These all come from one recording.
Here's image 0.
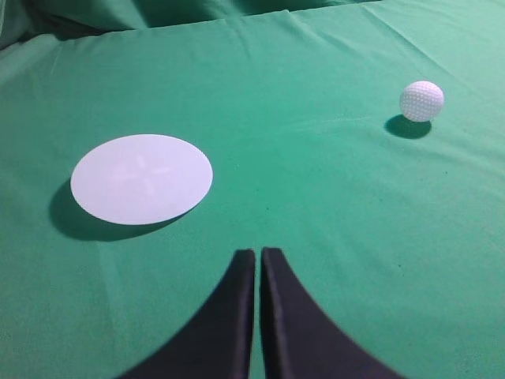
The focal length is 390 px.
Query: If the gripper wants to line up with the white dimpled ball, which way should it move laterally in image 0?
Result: Right.
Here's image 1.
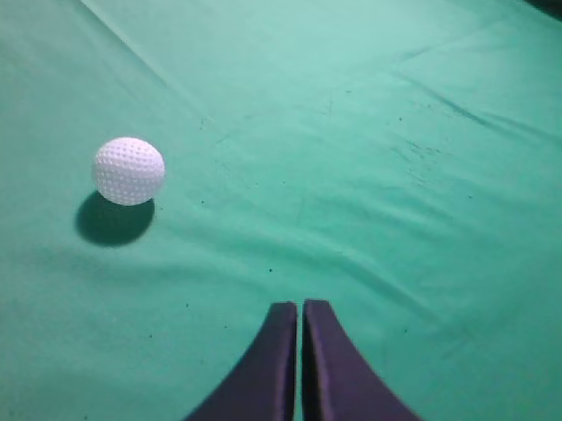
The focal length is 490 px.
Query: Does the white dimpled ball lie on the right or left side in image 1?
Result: Left.
